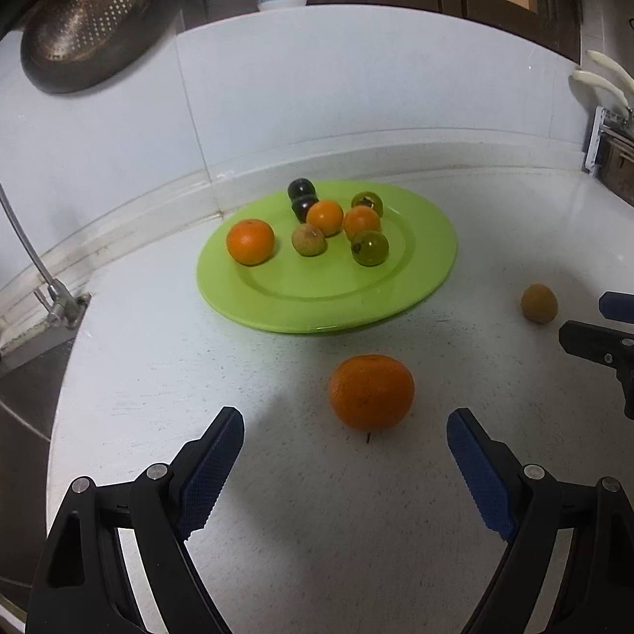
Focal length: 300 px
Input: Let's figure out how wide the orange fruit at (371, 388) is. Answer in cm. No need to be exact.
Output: About 4cm, judging by the image.
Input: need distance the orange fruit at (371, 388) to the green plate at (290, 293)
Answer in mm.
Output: Approximately 111mm.
